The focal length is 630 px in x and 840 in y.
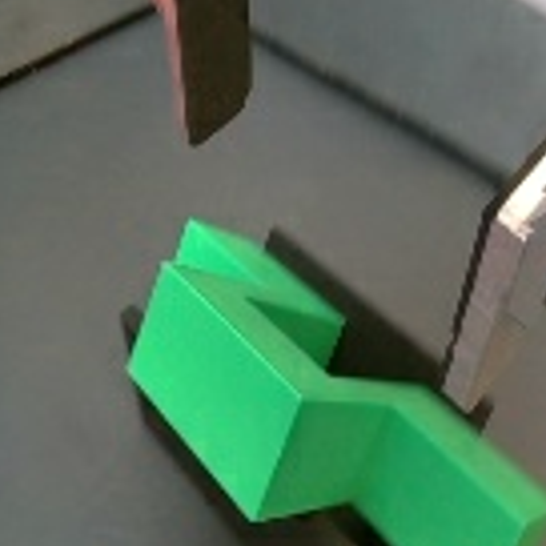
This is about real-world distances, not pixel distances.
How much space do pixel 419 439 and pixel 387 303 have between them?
0.13m

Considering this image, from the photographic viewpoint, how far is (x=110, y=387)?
0.29m

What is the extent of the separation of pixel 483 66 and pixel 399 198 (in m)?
0.09

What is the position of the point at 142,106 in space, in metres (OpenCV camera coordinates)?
(-0.091, -0.086, 0.449)

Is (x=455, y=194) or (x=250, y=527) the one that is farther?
(x=455, y=194)

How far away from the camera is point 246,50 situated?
0.16 meters

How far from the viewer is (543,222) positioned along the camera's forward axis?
0.326 ft

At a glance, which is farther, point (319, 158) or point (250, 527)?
point (319, 158)

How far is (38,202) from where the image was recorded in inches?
15.13

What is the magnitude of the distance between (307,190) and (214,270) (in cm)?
13.7

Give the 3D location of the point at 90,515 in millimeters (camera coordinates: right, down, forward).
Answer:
(-74, 74, 252)

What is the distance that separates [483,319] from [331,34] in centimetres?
37.5

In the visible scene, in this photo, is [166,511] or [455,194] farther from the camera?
[455,194]

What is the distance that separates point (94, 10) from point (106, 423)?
312 millimetres

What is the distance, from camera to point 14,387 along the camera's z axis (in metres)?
0.29

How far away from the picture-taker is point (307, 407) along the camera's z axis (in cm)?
16.5

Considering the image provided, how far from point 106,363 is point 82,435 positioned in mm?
34

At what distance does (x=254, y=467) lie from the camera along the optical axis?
0.554 ft

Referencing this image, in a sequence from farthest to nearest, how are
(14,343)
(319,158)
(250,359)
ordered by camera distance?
(319,158) → (14,343) → (250,359)

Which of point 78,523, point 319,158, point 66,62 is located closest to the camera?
point 78,523

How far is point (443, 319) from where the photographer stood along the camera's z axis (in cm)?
31.5

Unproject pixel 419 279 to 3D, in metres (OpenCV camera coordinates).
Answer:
(0.078, 0.003, 0.334)

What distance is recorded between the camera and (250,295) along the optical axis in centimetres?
21.9
